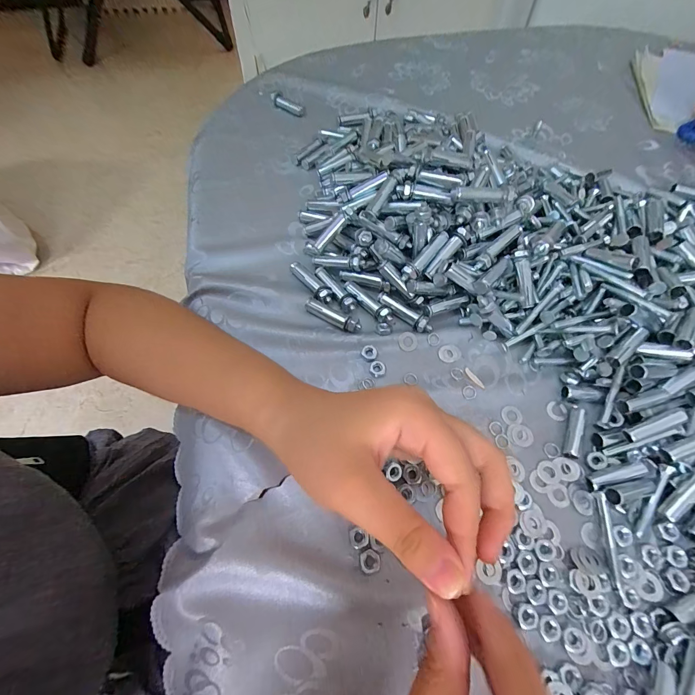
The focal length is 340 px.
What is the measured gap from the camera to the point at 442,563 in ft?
0.433

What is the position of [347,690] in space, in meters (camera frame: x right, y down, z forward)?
(0.000, 0.201, 0.197)

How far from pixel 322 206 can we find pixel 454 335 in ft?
0.621

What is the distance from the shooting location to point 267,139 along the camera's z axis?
430 millimetres

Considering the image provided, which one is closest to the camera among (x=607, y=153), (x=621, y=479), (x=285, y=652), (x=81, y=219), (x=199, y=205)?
(x=285, y=652)

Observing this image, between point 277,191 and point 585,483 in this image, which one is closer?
point 585,483

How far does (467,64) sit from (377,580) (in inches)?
26.82

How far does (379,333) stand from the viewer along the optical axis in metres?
0.296

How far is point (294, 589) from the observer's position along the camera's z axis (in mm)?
216

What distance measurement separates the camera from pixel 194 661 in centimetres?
20.4

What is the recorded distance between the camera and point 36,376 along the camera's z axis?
0.247 m

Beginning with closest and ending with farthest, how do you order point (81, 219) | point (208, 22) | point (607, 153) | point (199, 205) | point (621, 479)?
point (621, 479) → point (199, 205) → point (607, 153) → point (81, 219) → point (208, 22)

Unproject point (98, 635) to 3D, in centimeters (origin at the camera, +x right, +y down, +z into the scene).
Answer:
(-19.9, 23.0, 26.9)

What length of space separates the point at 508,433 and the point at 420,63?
56.1 cm

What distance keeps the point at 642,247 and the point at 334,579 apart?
0.368m

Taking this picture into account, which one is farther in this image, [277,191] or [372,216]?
[277,191]

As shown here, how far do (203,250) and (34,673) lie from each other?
0.331 m

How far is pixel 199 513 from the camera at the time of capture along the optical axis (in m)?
0.238

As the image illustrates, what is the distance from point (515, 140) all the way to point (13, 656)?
0.662 meters

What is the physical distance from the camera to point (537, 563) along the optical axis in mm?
222

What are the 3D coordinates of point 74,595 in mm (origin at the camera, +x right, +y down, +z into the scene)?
(-201, 183, 248)

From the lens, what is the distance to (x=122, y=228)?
1.346 m

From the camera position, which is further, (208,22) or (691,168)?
(208,22)
